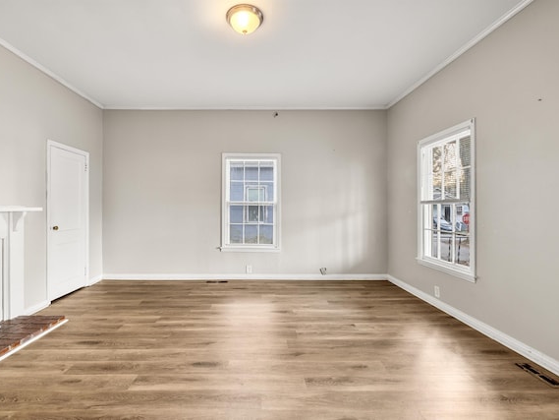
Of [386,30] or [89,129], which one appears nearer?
[386,30]

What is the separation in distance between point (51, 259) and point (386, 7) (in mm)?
4560

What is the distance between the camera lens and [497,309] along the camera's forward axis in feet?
8.84

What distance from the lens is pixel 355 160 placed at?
490 cm

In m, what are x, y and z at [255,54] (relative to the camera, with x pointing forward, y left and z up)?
(3.15, 0.26, 1.68)

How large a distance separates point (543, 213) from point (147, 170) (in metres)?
4.93

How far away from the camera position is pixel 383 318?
10.6 ft

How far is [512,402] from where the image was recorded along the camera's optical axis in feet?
6.05

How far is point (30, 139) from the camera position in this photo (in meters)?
3.25

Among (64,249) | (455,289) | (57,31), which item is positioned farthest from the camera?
(64,249)

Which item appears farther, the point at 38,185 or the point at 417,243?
the point at 417,243

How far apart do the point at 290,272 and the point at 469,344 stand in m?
2.70

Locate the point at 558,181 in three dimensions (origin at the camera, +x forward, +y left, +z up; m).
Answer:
(2.15, -2.01, 0.21)

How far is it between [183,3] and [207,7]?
7.7 inches

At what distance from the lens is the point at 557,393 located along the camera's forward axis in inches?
75.9

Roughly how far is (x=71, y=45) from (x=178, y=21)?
51.4 inches

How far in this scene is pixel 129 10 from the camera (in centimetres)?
242

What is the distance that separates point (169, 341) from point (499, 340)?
116 inches

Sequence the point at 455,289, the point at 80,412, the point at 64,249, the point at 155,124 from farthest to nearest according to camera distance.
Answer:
the point at 155,124
the point at 64,249
the point at 455,289
the point at 80,412

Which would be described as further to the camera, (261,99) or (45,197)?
(261,99)

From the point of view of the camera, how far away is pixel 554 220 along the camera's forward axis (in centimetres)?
218

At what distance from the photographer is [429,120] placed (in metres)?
3.73

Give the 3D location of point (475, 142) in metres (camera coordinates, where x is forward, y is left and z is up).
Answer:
(2.95, -1.94, 0.67)
